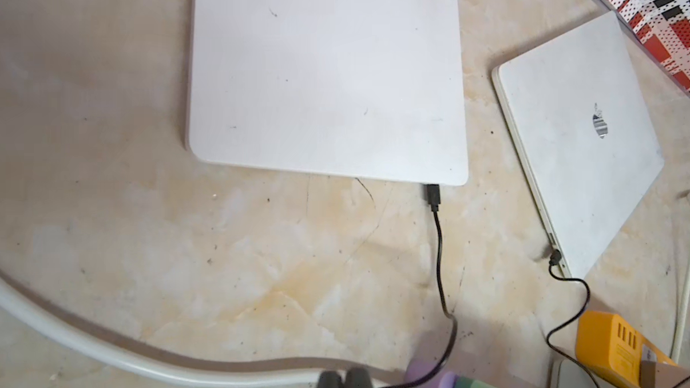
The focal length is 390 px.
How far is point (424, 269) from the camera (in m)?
0.287
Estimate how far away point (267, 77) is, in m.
0.224
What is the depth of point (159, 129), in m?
0.201
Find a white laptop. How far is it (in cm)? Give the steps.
Location: (566, 88)
Edge pixels: (551, 40), (617, 231)
Size in pixels = √((617 - 551)² + (231 - 40)²) = 202 px
True size ≈ 21.1 cm
Distance from the camera = focal length × true size / size in pixels = 390 × 21.1 / 202 = 40.7 cm
